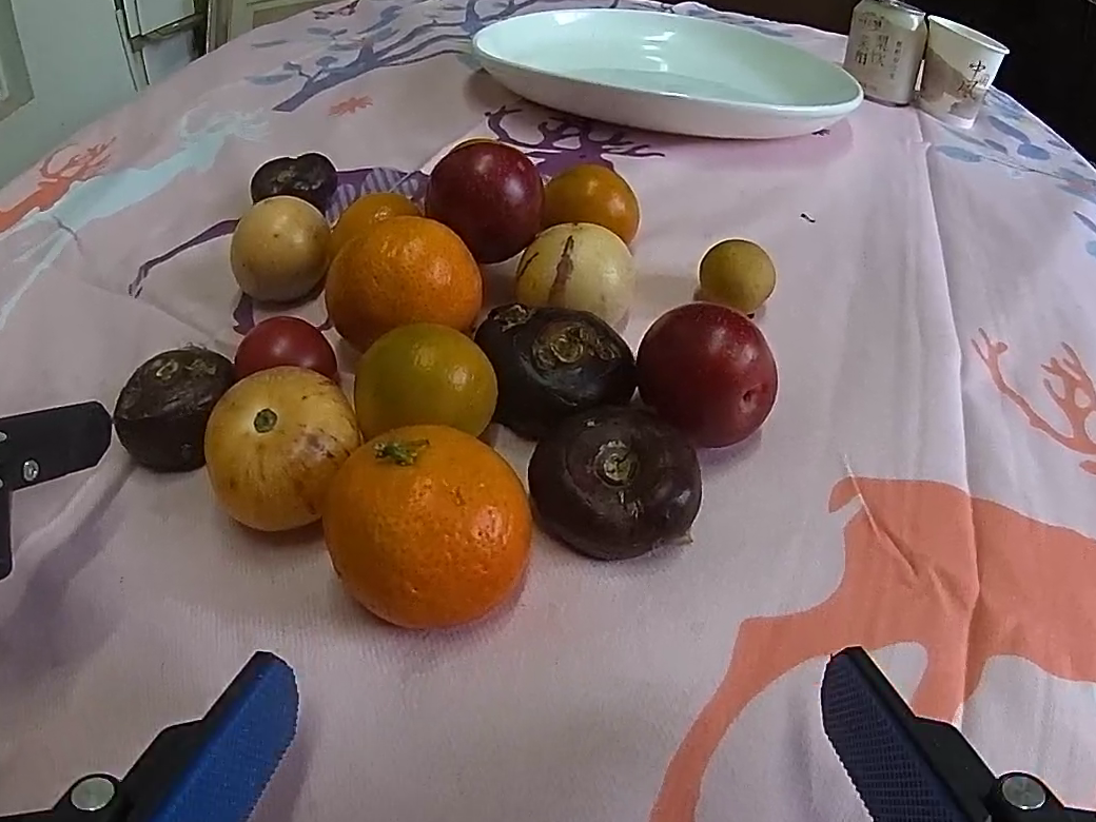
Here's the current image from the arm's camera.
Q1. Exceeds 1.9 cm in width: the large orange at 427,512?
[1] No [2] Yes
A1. 2

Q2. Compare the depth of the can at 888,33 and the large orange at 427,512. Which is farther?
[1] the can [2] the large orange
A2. 1

